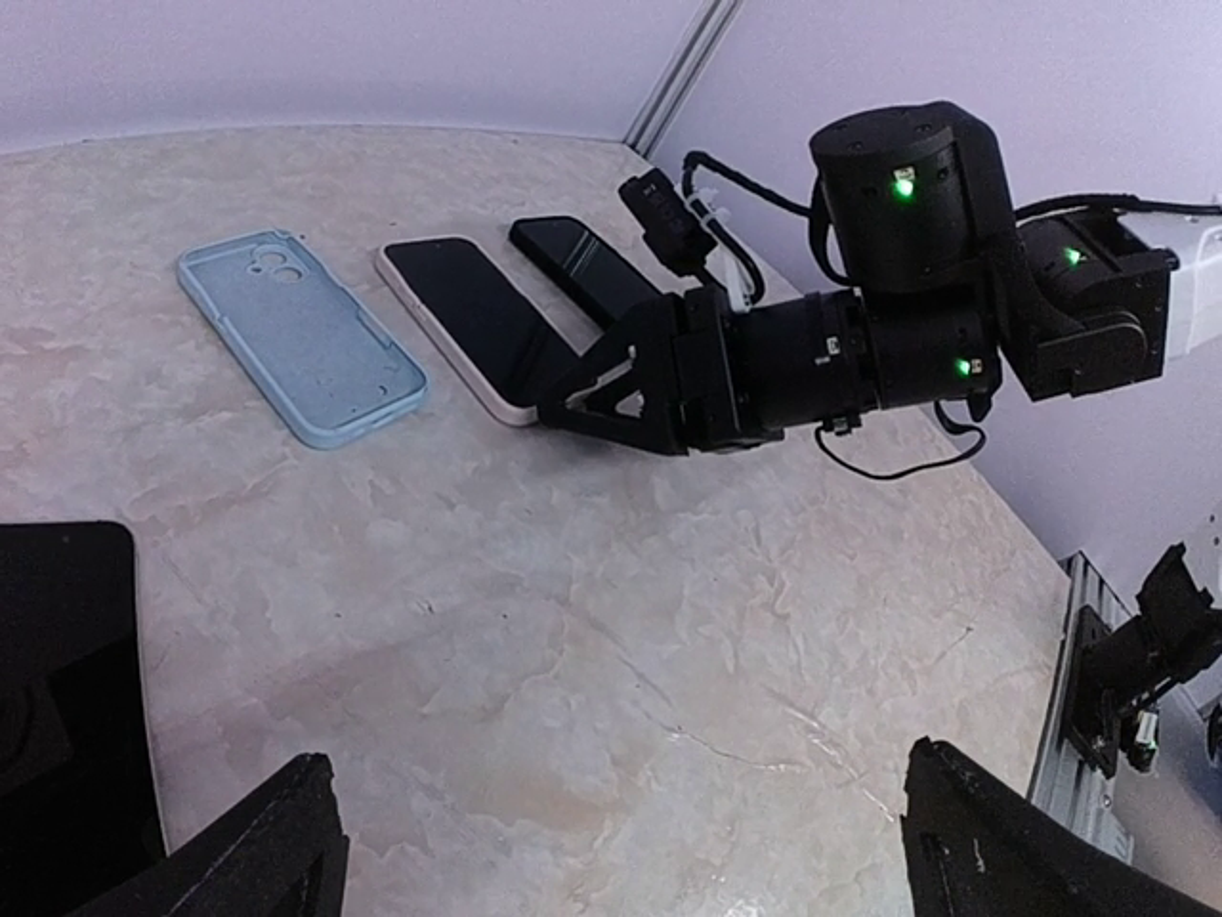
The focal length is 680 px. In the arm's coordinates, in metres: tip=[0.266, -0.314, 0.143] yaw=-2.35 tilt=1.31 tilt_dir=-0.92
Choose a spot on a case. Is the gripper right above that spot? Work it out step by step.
Case: at (319, 358)
Where the gripper would land: (428, 903)
Gap right in the image ≈ -0.095 m
Gap up in the image ≈ 0.226 m
Image right, in the arm's axes = (cos(yaw), sin(yaw)) = (cos(-2.35), sin(-2.35)) = (-0.703, -0.711)
Image up, in the arm's axes = (-sin(yaw), cos(yaw)) = (0.711, -0.703)
Move = gap right × image right + gap up × image up = -0.095 × (-0.703, -0.711) + 0.226 × (0.711, -0.703) = (0.227, -0.091) m
Target = tip + move = (0.266, -0.314) + (0.227, -0.091) = (0.493, -0.405) m
Distance to move = √(0.227² + (-0.091)²) = 0.245 m
Lined up (within 0.02 m)? 0.245 ≥ 0.02, so no
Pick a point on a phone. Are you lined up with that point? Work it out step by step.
Phone: at (499, 342)
Where the gripper would land: (428, 903)
Gap right in the image ≈ -0.010 m (as if seen from straight overhead; perspective puts the point's pixel right of the landing spot)
Gap up in the image ≈ 0.280 m
Image right, in the arm's axes = (cos(yaw), sin(yaw)) = (cos(-2.35), sin(-2.35)) = (-0.703, -0.711)
Image up, in the arm's axes = (-sin(yaw), cos(yaw)) = (0.711, -0.703)
Move = gap right × image right + gap up × image up = -0.010 × (-0.703, -0.711) + 0.280 × (0.711, -0.703) = (0.206, -0.190) m
Target = tip + move = (0.266, -0.314) + (0.206, -0.190) = (0.472, -0.504) m
Distance to move = √(0.206² + (-0.190)²) = 0.280 m
Lined up (within 0.02 m)? 0.280 ≥ 0.02, so no
